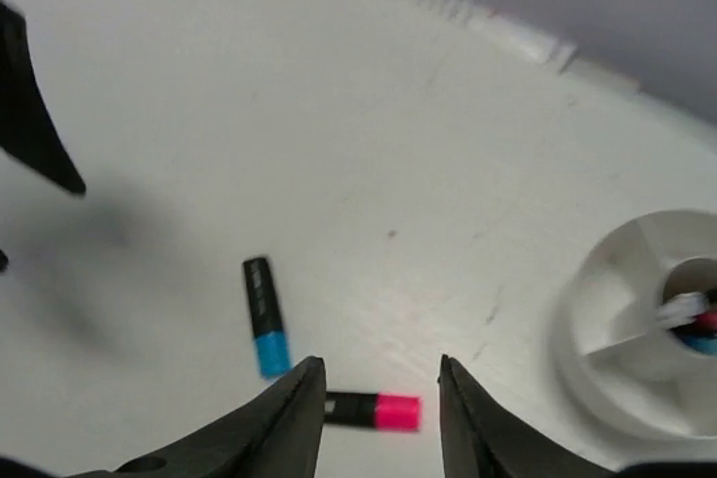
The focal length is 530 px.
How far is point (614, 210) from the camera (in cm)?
45.0
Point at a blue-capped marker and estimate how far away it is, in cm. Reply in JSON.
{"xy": [269, 333], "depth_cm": 43.5}
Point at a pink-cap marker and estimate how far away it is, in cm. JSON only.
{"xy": [386, 412], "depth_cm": 40.7}
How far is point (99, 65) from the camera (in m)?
0.552
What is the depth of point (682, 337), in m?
0.317
